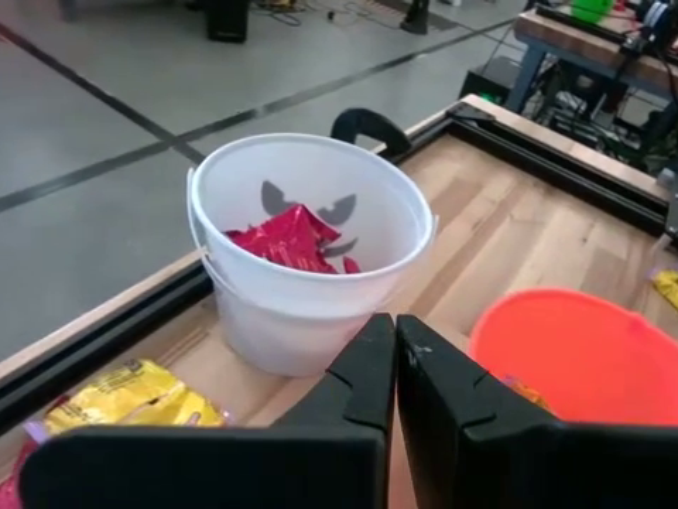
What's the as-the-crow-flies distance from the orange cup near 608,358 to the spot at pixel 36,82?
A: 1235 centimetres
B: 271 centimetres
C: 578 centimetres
B
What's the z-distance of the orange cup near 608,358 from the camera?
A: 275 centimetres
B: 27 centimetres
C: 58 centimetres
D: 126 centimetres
B
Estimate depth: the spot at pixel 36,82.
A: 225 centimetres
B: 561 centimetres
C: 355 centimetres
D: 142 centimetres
A
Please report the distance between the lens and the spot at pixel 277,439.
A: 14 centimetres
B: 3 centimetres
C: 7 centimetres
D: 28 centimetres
B
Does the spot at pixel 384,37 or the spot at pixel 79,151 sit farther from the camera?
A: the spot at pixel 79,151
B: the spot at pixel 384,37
B
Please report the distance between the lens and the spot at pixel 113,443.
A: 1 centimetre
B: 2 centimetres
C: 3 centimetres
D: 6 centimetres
C
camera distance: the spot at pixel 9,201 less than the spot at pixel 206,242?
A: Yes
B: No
B
